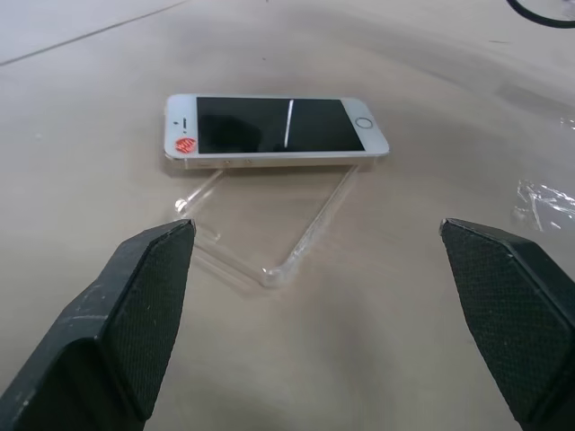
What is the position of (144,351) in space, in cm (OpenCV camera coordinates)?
(-2.7, 2.6, 6.7)

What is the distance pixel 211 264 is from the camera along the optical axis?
0.462 ft

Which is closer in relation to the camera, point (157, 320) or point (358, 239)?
point (157, 320)

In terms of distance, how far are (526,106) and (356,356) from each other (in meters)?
0.256

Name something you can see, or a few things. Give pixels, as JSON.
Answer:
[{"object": "clear plastic phone case", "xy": [270, 225]}]

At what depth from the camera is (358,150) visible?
0.619ft

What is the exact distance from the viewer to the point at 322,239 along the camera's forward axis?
0.513 ft

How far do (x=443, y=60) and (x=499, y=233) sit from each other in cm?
28.2

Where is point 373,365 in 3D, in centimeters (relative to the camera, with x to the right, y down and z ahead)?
(2.9, 5.0, 11.9)

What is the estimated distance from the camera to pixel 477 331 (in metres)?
0.083

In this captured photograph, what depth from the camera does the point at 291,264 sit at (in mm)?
145

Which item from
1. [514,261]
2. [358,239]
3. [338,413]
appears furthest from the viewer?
[358,239]

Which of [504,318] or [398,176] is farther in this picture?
[398,176]

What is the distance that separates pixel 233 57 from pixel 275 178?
0.411ft

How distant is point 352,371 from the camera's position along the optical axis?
11.7 cm

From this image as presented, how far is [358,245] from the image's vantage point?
0.155 meters

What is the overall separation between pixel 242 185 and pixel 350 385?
0.102m

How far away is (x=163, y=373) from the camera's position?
0.249 feet
